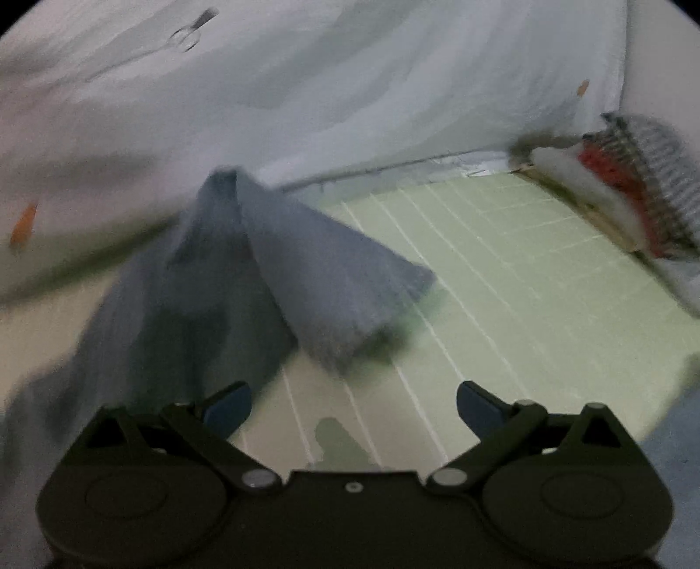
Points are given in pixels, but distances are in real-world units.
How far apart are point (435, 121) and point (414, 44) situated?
103mm

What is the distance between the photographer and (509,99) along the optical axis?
1.083 feet

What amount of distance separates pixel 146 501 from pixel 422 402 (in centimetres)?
18.2

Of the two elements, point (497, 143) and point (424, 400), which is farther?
point (497, 143)

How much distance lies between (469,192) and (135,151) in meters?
0.398

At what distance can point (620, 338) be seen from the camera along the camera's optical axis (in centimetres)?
22.1

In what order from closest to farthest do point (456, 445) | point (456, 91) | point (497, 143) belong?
point (456, 445) < point (456, 91) < point (497, 143)

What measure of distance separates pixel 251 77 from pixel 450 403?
334mm

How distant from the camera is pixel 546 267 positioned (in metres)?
0.285

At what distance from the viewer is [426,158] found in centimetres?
37.8

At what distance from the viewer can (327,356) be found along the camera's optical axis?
230 mm

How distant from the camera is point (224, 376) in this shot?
22.0 cm

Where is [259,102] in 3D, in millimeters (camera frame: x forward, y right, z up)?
(272, -98, 204)

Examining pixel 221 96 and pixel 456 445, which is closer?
pixel 456 445

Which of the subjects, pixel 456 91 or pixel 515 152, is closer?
pixel 456 91

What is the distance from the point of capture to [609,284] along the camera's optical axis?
265mm

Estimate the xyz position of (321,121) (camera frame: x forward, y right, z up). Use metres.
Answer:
(0.308, -0.038, 0.195)

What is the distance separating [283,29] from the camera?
22.0 cm

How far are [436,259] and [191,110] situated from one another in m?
0.287

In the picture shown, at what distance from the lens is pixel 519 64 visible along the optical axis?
290 mm

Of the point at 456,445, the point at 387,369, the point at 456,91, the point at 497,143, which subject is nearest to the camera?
the point at 456,445

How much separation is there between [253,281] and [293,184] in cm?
15.4

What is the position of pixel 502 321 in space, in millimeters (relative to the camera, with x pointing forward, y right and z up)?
(243, 116, -13)
